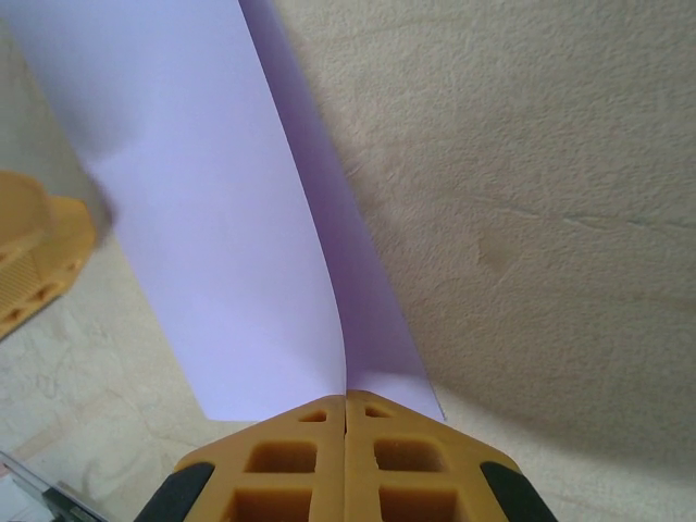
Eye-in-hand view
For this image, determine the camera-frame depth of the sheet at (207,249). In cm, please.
12.7 cm
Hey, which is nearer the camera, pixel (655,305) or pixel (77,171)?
pixel (655,305)
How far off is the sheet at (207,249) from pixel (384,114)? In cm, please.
7.2 cm
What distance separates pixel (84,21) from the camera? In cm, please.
11.7 cm
